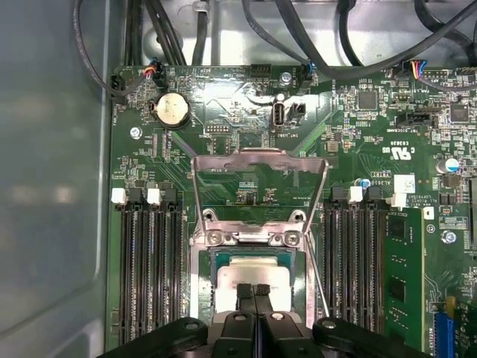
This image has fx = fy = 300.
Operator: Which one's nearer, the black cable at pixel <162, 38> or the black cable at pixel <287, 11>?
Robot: the black cable at pixel <287, 11>
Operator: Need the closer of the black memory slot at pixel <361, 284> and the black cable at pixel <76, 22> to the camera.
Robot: the black cable
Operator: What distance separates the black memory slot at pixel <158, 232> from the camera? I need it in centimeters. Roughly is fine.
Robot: 18 cm
